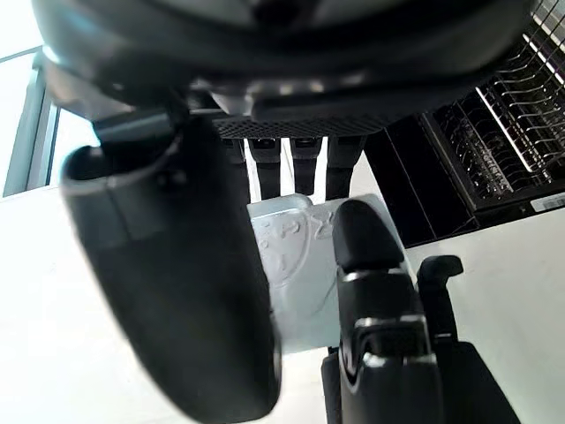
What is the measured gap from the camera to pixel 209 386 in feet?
0.208

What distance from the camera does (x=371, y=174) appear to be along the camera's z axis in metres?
0.306

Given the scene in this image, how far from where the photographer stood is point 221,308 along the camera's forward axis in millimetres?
56

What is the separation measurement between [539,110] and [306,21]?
0.495 m

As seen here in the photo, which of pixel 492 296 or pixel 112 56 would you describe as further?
pixel 492 296

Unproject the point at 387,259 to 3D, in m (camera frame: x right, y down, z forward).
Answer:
(0.033, 0.014, 0.085)

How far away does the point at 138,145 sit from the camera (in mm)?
48

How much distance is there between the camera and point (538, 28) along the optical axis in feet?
1.347

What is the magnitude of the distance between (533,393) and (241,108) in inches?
13.52

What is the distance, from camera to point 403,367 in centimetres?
7.0

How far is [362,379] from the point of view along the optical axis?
72 millimetres

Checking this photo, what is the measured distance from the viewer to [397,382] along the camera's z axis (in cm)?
6.9

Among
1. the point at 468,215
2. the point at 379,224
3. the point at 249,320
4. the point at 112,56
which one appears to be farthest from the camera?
the point at 468,215

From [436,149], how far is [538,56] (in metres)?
0.244

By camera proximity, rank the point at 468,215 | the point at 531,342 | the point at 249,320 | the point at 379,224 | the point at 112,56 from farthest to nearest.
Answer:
the point at 468,215 → the point at 531,342 → the point at 379,224 → the point at 249,320 → the point at 112,56

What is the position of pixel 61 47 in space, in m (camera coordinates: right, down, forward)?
(-0.035, -0.026, 0.041)

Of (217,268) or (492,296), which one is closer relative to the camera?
(217,268)

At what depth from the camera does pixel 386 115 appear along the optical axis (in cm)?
6.1

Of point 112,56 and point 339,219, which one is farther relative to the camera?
point 339,219

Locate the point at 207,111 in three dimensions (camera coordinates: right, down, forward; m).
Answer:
(-0.019, -0.025, 0.063)

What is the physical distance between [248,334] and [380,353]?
0.120 ft

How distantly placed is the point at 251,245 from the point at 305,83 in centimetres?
3.6

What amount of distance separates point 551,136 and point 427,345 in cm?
43.9
